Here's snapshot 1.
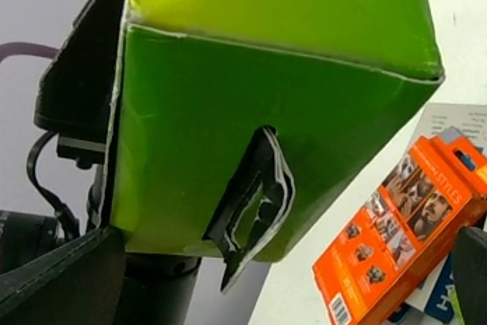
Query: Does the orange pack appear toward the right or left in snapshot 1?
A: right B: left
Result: A: right
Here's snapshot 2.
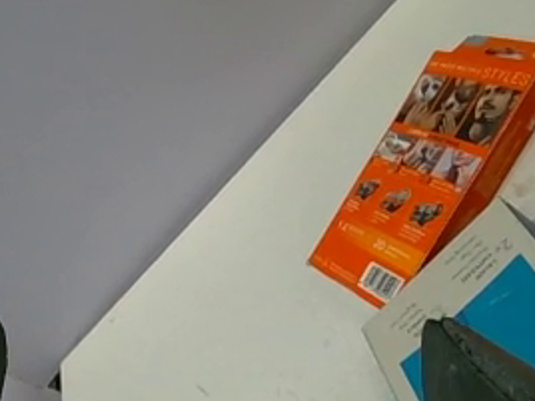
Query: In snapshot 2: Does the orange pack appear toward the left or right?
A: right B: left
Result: A: right
